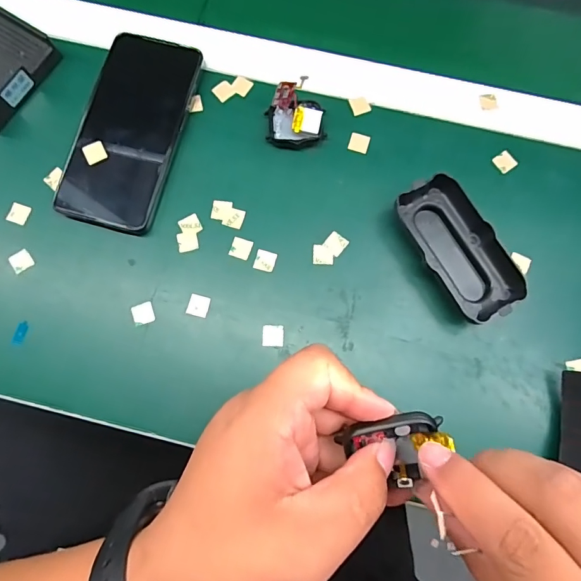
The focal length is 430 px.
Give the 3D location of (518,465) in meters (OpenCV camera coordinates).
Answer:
(0.090, 0.069, 0.167)

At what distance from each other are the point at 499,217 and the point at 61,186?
13.53 inches

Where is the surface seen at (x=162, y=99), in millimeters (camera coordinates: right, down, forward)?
(-104, -156, 347)

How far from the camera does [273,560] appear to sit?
155 millimetres

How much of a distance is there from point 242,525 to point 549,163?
354mm

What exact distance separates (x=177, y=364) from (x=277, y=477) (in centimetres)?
17.6

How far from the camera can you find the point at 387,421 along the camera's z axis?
0.193m

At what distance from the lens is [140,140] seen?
1.134 ft

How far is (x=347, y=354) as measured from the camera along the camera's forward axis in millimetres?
319

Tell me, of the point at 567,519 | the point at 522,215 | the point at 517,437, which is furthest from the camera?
the point at 522,215

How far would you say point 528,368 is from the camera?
1.039ft

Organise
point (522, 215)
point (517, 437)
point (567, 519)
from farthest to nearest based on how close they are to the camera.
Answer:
point (522, 215) > point (517, 437) > point (567, 519)

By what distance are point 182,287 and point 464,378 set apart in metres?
0.223

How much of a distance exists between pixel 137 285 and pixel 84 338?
5.5 cm

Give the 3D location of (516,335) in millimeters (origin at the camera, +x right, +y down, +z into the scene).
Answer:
(170, 34, 322)

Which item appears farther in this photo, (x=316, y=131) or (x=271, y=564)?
(x=316, y=131)

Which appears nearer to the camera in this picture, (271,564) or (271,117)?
(271,564)

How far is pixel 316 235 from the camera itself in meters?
0.338

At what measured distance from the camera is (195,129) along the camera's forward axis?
0.355 m

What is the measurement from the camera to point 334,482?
176 millimetres

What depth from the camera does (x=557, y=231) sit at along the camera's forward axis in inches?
13.22

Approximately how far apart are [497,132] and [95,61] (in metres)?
0.349
